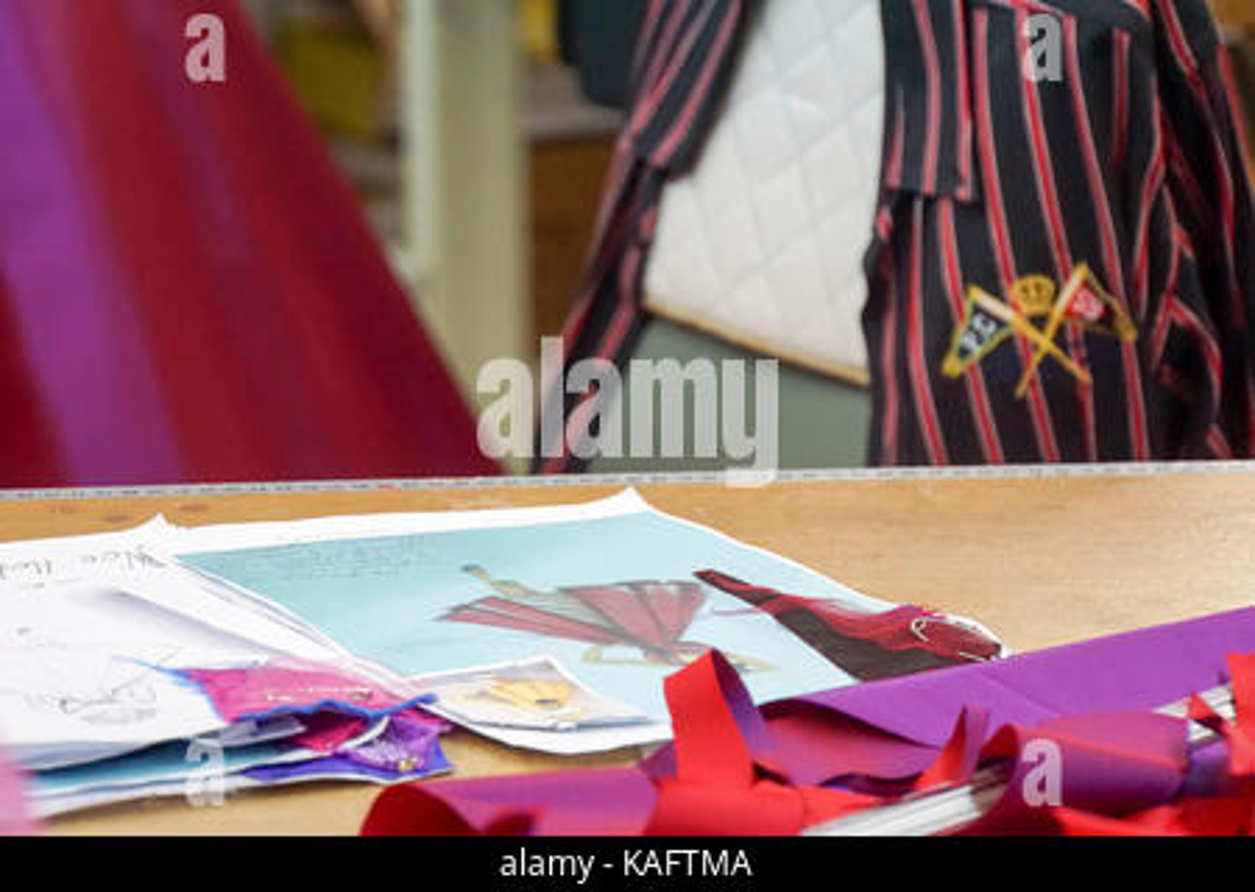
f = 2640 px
Q: Which has the lower depth value, the spot at (885, 745) or the gold emblem badge seen at (1044, 338)?
A: The spot at (885, 745).
Q: Guess how far the spot at (865, 121) is from the lens. Roughly is fine.
A: 1.5 m.
Q: does the camera sit more than 4 m from the spot at (854, 338)
(Y/N)
A: N.
